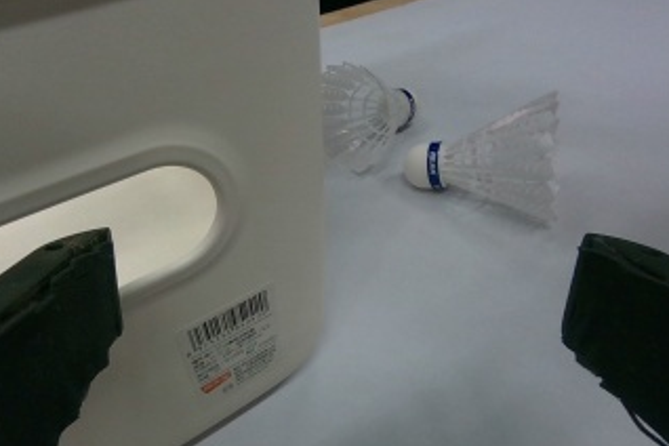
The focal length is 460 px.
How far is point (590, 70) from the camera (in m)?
0.36
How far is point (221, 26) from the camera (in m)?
0.09
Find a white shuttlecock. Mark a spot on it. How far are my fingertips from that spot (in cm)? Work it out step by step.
Where the fingertips would meet: pixel (337, 262), depth ≈ 11.4 cm
White shuttlecock: pixel (495, 163), depth ≈ 23.3 cm
Ahead = object depth - fingertip depth = 23.3 - 11.4 = 11.9 cm
Right of the fingertips ≈ 9.1 cm
Down from the fingertips ≈ -4.3 cm
Straight-line distance = √(ahead² + right² + down²) = √(11.9² + 9.1² + (-4.3)²) = 15.6 cm
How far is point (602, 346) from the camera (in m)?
0.08
